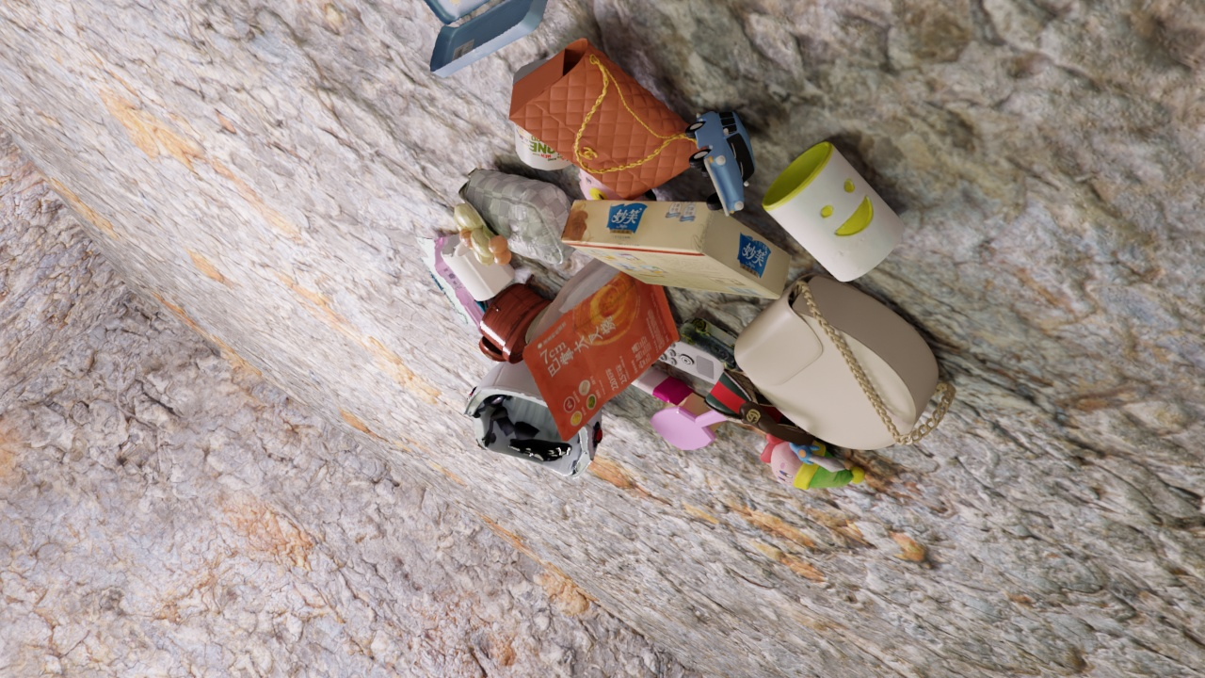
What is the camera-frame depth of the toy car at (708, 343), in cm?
114.0
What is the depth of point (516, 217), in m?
1.058
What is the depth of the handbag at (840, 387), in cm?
98.5
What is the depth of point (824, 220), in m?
0.764
